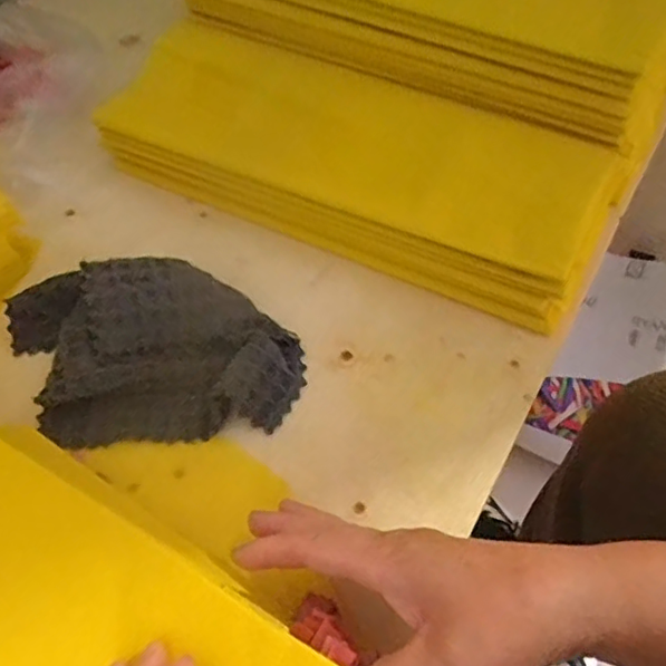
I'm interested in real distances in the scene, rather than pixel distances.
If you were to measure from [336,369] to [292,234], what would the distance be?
116mm

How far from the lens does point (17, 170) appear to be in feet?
1.693

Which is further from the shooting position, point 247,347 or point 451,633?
point 247,347

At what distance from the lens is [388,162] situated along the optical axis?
44.8 cm

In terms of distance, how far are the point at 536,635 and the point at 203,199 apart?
0.382 metres

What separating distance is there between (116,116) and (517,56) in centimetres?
29.3

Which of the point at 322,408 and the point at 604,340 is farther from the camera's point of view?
the point at 604,340

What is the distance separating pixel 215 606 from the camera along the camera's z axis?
0.287 m

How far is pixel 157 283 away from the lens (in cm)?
42.2

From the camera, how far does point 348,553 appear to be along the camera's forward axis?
10.96 inches

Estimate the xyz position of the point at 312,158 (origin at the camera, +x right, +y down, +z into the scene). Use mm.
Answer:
(-14, -124, 465)

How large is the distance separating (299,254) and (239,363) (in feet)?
0.364

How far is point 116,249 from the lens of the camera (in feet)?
1.623

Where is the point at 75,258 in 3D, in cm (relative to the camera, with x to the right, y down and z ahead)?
(-19.5, -5.6, 49.1)

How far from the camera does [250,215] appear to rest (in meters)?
0.488

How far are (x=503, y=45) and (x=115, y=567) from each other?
1.275 ft

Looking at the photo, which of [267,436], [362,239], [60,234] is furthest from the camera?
[60,234]

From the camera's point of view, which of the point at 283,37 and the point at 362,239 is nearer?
the point at 362,239

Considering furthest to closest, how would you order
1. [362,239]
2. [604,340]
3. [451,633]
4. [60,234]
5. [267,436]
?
[604,340], [60,234], [362,239], [267,436], [451,633]

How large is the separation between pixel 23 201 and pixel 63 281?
0.432 ft

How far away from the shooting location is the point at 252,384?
1.297 feet

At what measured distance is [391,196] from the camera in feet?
1.427

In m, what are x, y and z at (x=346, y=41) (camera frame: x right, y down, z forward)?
(0.010, -0.218, 0.490)
